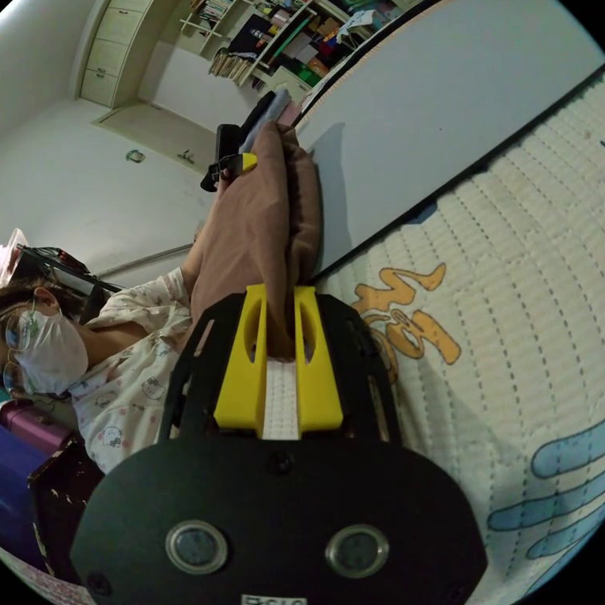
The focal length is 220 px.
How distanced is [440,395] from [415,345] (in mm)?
38

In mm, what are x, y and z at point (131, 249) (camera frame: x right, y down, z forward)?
(-1797, -549, 1851)

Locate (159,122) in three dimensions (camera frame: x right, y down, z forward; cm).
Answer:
(-234.5, -304.6, 243.8)

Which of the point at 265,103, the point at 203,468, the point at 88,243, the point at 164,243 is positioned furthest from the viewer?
the point at 164,243

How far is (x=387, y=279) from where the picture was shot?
179 millimetres

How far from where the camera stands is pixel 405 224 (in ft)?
0.585

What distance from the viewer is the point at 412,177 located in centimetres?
17.5

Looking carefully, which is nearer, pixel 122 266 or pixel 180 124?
pixel 122 266

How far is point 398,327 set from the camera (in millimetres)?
156

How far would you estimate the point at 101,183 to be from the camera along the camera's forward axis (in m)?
1.689

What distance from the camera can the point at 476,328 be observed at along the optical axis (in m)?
0.111

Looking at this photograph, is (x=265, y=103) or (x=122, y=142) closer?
(x=265, y=103)

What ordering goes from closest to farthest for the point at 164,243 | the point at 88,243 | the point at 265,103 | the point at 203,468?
the point at 203,468, the point at 265,103, the point at 88,243, the point at 164,243

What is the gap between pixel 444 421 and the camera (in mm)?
106

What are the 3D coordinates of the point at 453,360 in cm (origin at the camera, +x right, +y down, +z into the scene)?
(9.3, 3.5, 11.6)

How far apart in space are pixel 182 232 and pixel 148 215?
476mm

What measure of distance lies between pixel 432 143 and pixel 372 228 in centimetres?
11.1

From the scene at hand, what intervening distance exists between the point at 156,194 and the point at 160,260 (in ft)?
3.251

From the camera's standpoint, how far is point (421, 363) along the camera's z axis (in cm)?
13.3

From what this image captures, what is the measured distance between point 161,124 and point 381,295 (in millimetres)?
4436

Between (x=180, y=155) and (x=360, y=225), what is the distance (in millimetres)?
3774

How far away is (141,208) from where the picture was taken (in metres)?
2.026

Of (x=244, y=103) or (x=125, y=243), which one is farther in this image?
(x=244, y=103)
